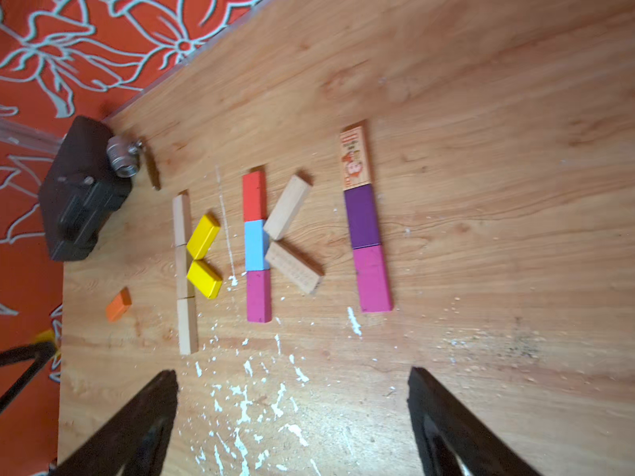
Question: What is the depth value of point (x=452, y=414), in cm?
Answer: Approximately 7.6 cm

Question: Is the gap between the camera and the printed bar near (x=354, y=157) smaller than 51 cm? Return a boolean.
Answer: True

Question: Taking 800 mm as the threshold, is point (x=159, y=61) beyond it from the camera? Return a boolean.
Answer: False

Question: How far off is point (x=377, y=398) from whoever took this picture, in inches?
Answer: Approximately 11.0 in

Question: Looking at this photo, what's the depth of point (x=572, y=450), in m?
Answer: Approximately 0.219 m

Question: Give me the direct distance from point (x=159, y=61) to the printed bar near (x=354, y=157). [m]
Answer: Approximately 0.456 m

